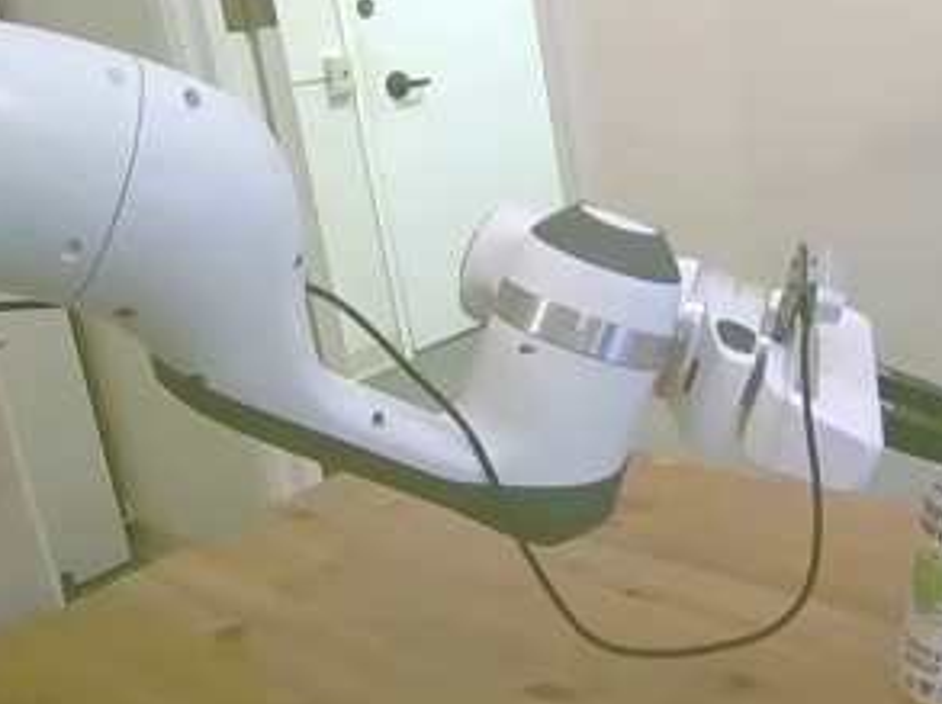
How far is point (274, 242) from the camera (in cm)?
53.3
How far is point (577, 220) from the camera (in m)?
0.664
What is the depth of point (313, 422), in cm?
58.2
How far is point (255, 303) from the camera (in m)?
0.537
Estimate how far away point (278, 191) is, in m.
0.532
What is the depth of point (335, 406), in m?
0.586
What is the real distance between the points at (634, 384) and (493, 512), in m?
0.098
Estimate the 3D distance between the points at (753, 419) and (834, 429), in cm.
4.4
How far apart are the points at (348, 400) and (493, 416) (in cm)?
8.6
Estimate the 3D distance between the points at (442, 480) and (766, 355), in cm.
19.9
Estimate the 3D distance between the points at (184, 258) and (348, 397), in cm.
11.8
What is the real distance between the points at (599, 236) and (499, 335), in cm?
7.5
